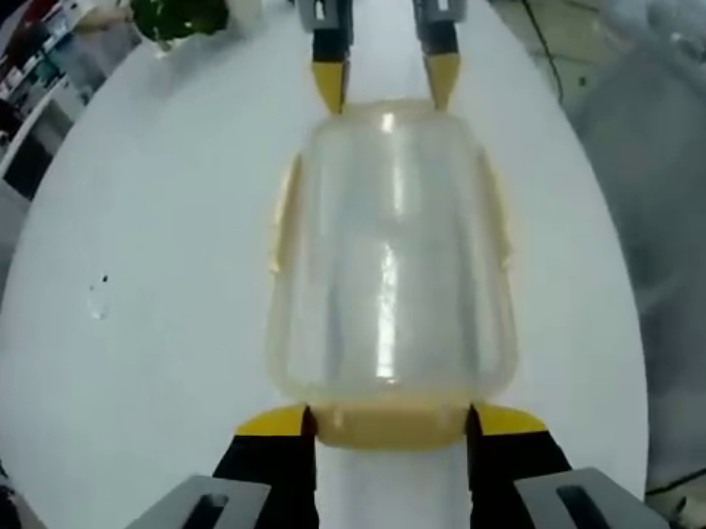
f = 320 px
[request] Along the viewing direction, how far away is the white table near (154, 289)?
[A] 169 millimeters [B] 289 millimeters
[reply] B
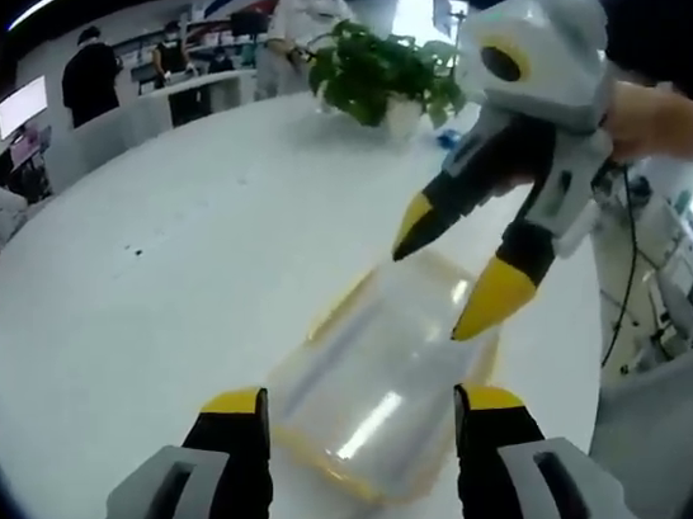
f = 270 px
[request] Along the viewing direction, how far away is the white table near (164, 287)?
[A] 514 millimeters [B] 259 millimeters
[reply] B
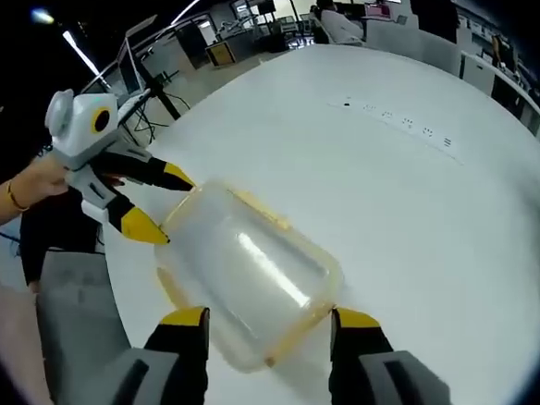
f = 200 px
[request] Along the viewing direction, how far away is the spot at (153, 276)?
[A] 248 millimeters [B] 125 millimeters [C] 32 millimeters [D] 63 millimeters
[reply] A
